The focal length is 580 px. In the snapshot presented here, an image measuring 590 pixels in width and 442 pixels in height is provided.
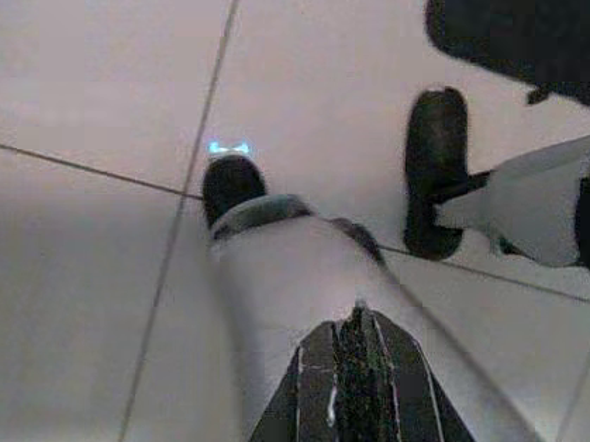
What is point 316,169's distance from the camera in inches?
24.66

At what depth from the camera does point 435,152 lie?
62.3cm

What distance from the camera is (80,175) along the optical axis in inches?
22.57

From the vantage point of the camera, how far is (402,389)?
81mm

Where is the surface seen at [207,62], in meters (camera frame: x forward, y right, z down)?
(0.586, -0.089, -0.161)

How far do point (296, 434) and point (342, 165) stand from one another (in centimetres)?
56.7

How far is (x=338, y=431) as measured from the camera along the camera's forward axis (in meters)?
0.076

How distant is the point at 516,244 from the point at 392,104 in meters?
0.229

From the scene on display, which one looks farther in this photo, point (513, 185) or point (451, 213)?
point (451, 213)

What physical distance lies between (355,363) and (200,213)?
1.738 ft

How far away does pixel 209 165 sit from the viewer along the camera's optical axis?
0.597 metres

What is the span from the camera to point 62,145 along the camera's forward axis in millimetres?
565

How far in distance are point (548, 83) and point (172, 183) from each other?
43.3cm

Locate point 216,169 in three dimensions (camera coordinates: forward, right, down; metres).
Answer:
(0.580, -0.080, -0.052)

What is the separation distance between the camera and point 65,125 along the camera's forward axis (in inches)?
22.19

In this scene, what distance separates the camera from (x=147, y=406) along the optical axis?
62.3 cm

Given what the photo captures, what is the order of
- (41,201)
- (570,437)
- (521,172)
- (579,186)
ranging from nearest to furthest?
(579,186) < (521,172) < (41,201) < (570,437)

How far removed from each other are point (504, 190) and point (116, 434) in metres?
0.475

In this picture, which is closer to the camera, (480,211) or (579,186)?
(579,186)

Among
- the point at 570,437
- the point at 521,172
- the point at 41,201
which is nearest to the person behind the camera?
the point at 521,172

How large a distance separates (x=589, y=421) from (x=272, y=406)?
32.91 inches

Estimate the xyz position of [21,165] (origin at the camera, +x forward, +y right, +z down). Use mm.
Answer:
(559, -271, -55)

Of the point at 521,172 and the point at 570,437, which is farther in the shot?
the point at 570,437
